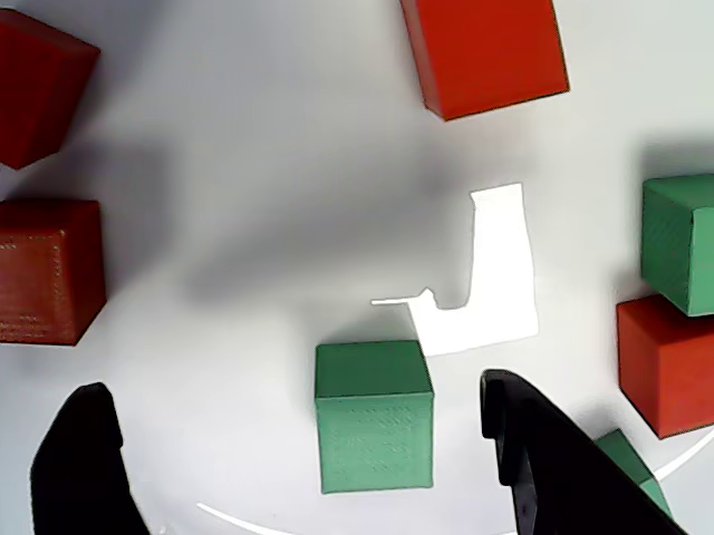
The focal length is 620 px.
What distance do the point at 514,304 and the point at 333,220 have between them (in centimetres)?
4.2

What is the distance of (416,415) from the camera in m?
0.107

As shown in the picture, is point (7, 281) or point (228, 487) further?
point (228, 487)

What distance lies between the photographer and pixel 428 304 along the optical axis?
4.86 inches

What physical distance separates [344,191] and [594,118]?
5.4cm

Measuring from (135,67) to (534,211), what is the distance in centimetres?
8.5

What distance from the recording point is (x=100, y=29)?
95 millimetres

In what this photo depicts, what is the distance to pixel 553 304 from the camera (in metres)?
0.130

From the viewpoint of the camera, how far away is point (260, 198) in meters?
0.111

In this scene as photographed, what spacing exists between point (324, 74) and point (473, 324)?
0.194 ft

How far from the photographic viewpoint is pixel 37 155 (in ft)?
0.278

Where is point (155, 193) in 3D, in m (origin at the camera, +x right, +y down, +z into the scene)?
(-0.046, -0.013, 0.106)

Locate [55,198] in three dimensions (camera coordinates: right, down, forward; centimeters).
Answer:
(-6.8, -1.3, 10.1)

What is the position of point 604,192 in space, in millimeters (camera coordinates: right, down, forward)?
(44, -15, 126)

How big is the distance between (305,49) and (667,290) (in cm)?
8.5

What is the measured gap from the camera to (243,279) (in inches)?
4.49

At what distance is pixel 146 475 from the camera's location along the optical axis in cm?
12.0

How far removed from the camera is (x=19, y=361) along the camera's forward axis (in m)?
0.107

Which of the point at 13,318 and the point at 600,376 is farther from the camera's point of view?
the point at 600,376
